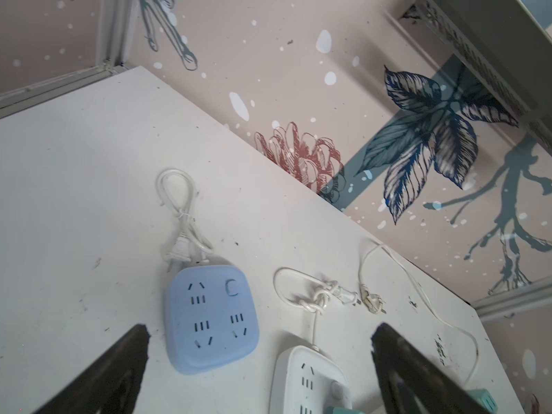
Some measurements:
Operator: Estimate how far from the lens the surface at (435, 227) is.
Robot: Approx. 0.658 metres
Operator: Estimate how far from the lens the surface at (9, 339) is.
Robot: Approx. 0.171 metres
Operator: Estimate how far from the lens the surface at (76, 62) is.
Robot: Approx. 0.403 metres
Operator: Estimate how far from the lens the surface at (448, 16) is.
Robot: Approx. 0.286 metres
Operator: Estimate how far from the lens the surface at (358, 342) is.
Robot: Approx. 0.397 metres
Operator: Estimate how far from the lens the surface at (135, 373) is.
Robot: Approx. 0.083 metres
